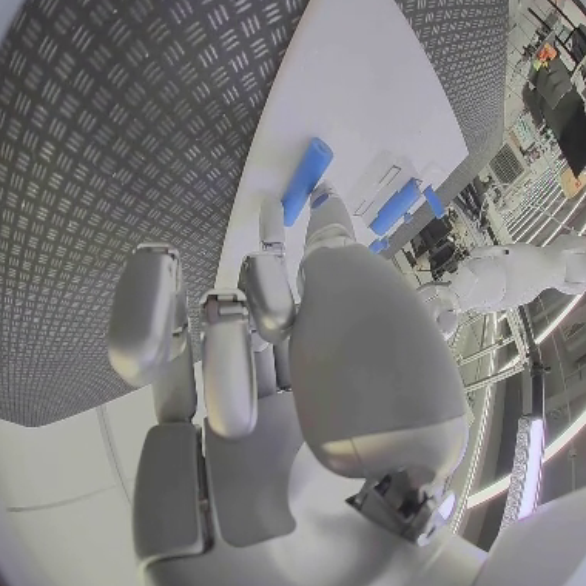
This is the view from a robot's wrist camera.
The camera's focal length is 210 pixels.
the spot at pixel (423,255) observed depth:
178.7 cm
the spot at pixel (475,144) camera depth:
24.2 cm
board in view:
yes
